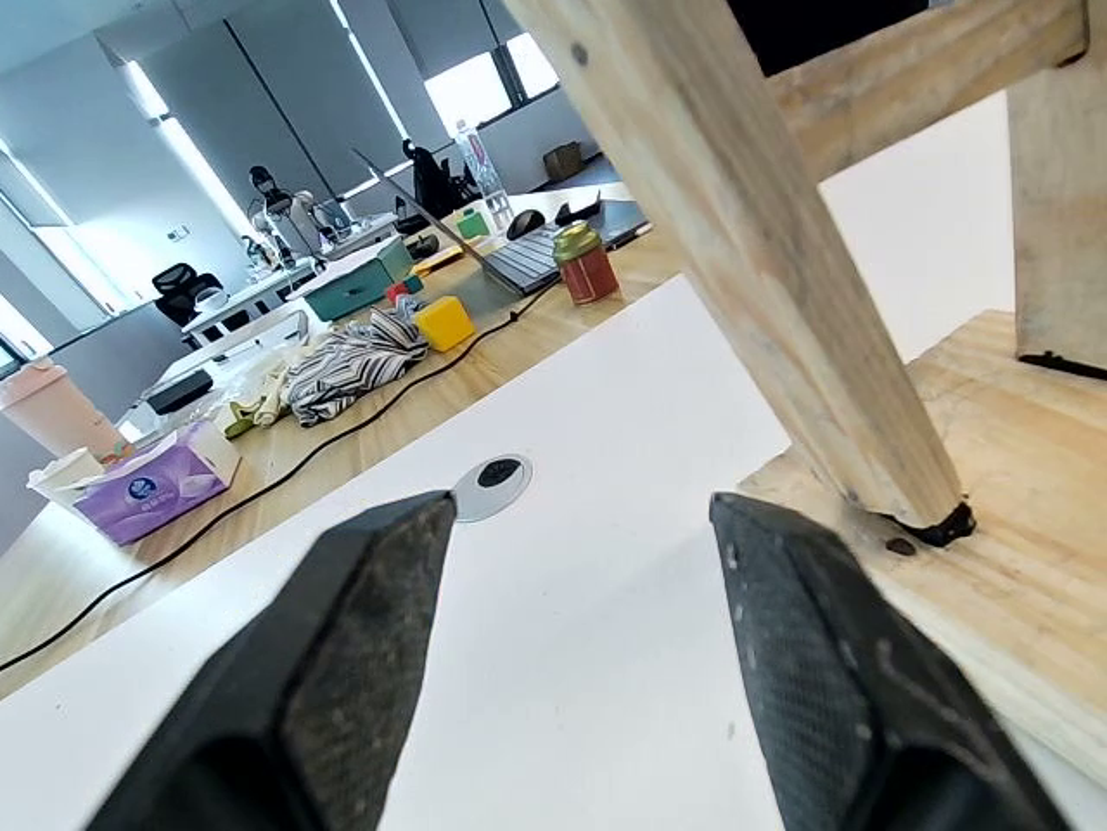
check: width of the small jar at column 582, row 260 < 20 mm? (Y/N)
N

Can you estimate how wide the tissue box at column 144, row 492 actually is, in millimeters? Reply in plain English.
The tissue box at column 144, row 492 is approximately 74 mm in width.

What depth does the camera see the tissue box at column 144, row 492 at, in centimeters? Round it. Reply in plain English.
The tissue box at column 144, row 492 is at a depth of 55 cm.

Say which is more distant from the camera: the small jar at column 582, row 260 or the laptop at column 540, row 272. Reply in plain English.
From the camera's viewpoint, the farther of the small jar at column 582, row 260 and the laptop at column 540, row 272 is the laptop.

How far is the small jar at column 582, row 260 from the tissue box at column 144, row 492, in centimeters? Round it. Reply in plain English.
The estimated distance from the tissue box at column 144, row 492 to the small jar at column 582, row 260 is 52 cm.

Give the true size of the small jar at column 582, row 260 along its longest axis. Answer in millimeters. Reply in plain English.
Measured end to end, the small jar at column 582, row 260 is approximately 76 mm.

